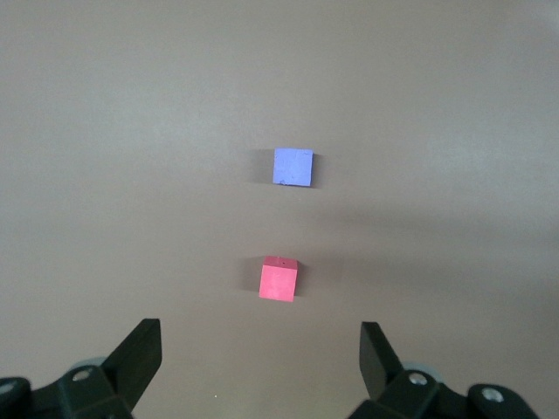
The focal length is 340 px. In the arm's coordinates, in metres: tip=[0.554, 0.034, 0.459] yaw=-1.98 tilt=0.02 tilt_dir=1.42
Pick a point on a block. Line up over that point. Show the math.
Block: pixel (278, 278)
Going straight down, the gripper lands at: (281, 223)
Gap right in the picture ≈ -0.005 m
Gap up in the picture ≈ -0.088 m
Picture right, in the arm's axes = (cos(yaw), sin(yaw)) = (cos(-1.98), sin(-1.98)) = (-0.398, -0.917)
Picture up, in the arm's axes = (-sin(yaw), cos(yaw)) = (0.917, -0.398)
Move = gap right × picture right + gap up × picture up = -0.005 × (-0.398, -0.917) + (-0.088) × (0.917, -0.398) = (-0.079, 0.040) m
Goal = tip + move = (0.554, 0.034) + (-0.079, 0.040) = (0.475, 0.074) m
Distance to move = √((-0.079)² + 0.040²) = 0.089 m
Lined up already (within 0.02 m)? 0.089 ≥ 0.02, so no
